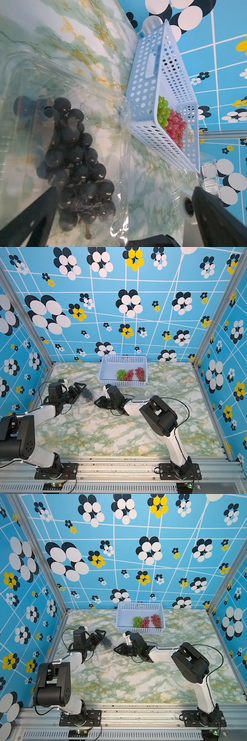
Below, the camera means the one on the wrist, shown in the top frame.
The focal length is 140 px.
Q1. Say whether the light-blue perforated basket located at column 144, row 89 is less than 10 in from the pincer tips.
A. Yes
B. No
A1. A. Yes

